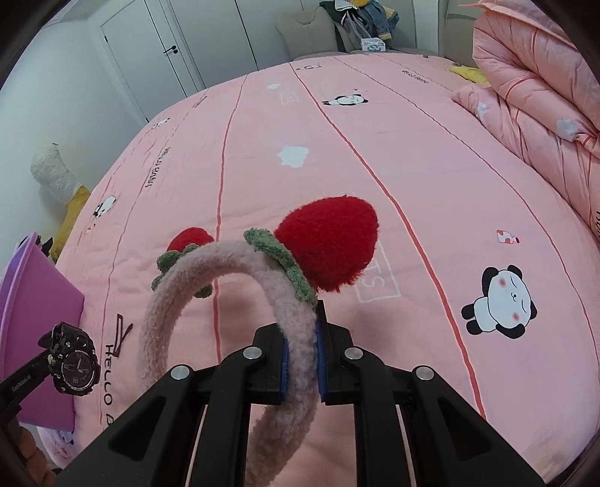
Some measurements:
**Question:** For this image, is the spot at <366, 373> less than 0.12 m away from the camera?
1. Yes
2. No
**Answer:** 1

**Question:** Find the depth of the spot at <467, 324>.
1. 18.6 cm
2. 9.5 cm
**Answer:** 1

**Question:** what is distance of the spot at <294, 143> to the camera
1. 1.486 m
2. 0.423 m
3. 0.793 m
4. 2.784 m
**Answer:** 2

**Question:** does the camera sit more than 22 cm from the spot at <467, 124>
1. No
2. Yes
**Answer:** 2

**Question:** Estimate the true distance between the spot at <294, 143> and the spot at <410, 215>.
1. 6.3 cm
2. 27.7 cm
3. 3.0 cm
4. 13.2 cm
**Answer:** 2

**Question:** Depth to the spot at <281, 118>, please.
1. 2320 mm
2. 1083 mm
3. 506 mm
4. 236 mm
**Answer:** 3

